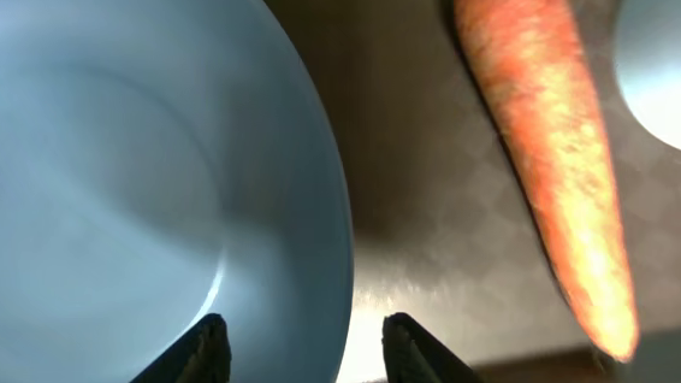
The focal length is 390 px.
left-right and up-down from the gripper's centerline to the dish near 132,208 (cm) ... left by 6; up by 1
jaw tips to the dish near 132,208 forward along the approach axis (cm) ... 5
